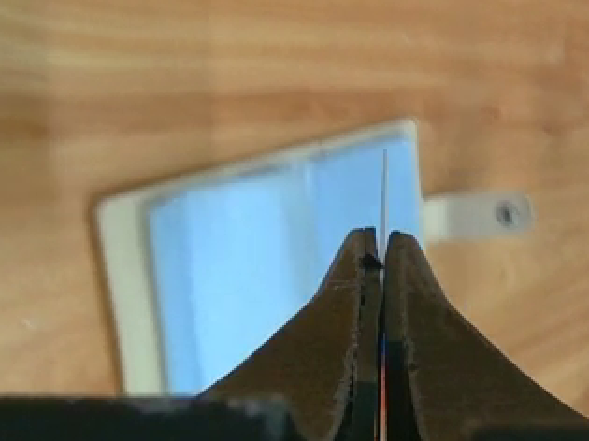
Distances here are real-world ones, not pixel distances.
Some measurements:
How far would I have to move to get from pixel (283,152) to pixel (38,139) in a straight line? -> 9.9 centimeters
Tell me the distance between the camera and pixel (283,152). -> 32.6 centimeters
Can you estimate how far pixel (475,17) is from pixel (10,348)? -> 26.3 centimeters
